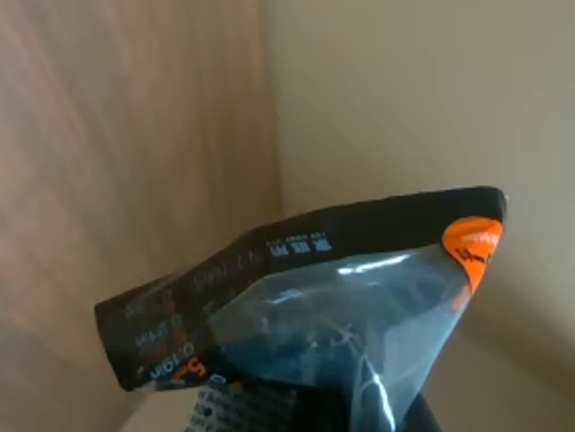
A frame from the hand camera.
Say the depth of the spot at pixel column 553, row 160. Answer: 62.4 cm
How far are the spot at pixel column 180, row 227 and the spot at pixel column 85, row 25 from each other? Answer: 35.8 cm
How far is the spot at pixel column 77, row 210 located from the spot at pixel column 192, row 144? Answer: 16.0 cm
